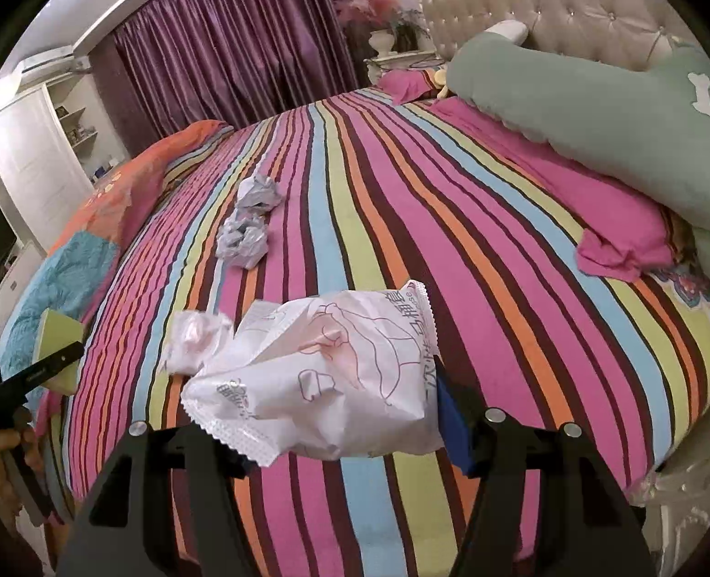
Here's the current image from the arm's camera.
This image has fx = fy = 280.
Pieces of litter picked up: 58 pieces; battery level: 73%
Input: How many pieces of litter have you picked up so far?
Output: I have picked up 58 pieces of litter.
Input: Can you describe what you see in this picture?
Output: A crumpled white printed wrapper is at my gripper above a bed with a colorful striped cover, with more crumpled litter, pillows and purple curtains beyond.
Input: What is the direct line distance between the white printed wrapper @ 323,373 and the spot at pixel 335,99? Round it.
Output: ~138cm
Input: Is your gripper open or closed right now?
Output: Open, with fingers apart
